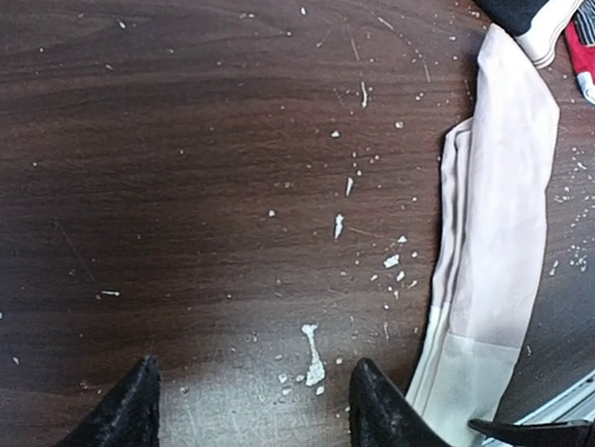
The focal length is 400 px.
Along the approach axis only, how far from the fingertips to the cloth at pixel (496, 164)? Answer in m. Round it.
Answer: 0.15 m
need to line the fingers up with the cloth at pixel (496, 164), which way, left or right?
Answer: right
